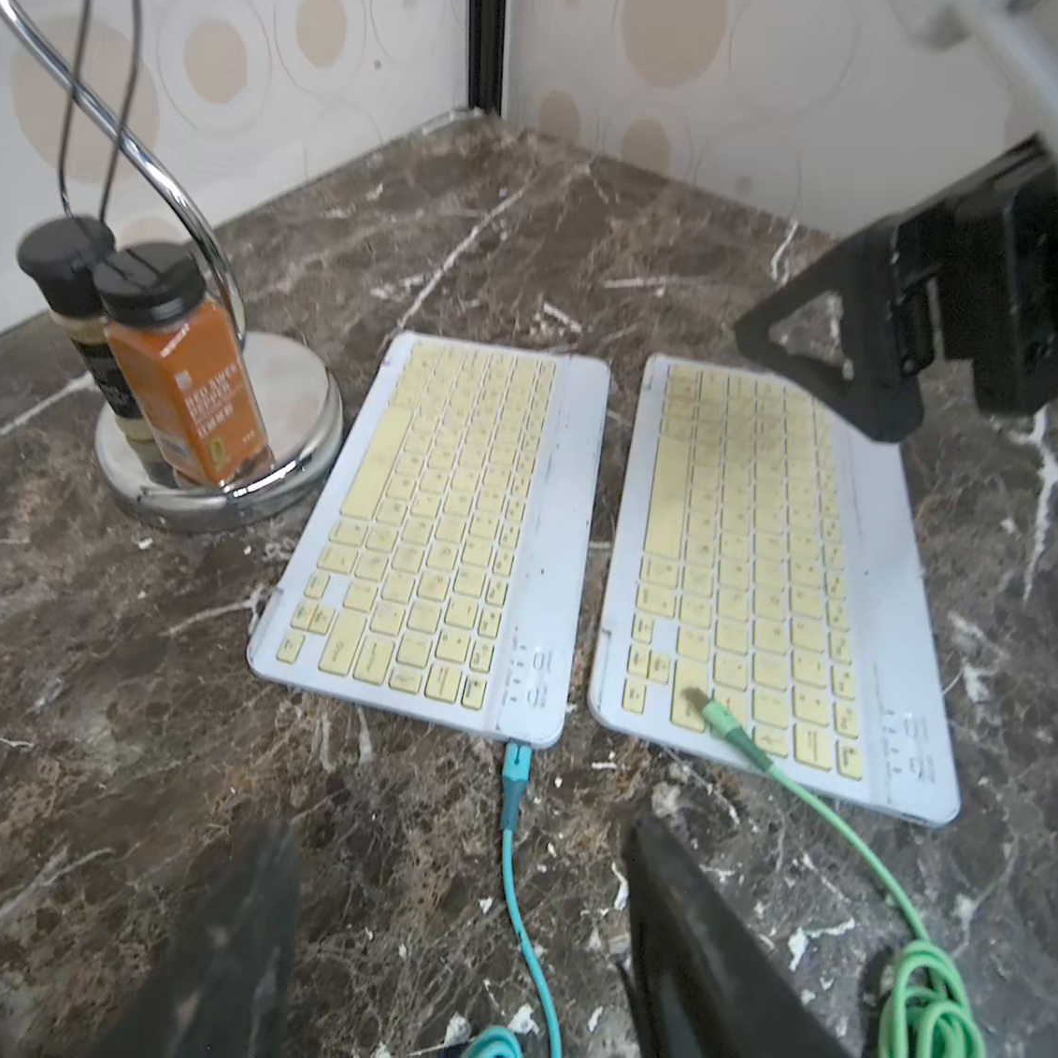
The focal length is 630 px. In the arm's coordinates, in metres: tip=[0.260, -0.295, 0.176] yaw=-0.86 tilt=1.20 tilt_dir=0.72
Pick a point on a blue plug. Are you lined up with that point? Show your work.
Blue plug: at (516, 766)
Spot straight below the gripper: (463, 992)
Offset right in the picture ≈ 0.022 m
Offset up in the picture ≈ 0.070 m
Picture right, in the arm's axes = (cos(yaw), sin(yaw)) = (cos(-0.86), sin(-0.86)) = (0.652, -0.758)
Picture up, in the arm's axes = (-sin(yaw), cos(yaw)) = (0.758, 0.652)
Move = offset right × picture right + offset up × picture up = 0.022 × (0.652, -0.758) + 0.070 × (0.758, 0.652) = (0.067, 0.029) m
Goal = tip + move = (0.260, -0.295) + (0.067, 0.029) = (0.327, -0.266) m
Distance to move = √(0.067² + 0.029²) = 0.073 m
Lined up (within 0.02 m)? 0.073 ≥ 0.02, so no
